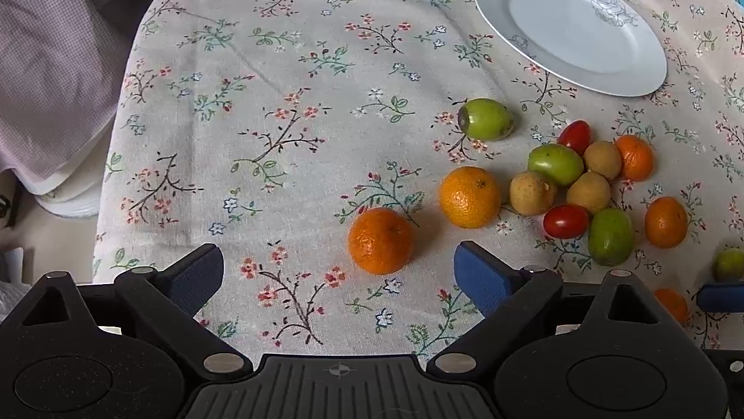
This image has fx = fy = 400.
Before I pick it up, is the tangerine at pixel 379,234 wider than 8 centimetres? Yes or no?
no

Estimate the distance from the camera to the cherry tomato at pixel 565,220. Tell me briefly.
Somewhere near 19.2 centimetres.

